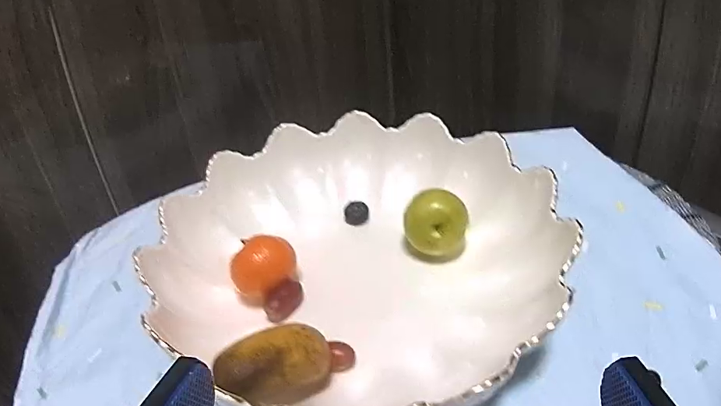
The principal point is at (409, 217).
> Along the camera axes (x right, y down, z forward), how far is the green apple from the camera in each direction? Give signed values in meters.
(0.021, -0.005, 0.331)
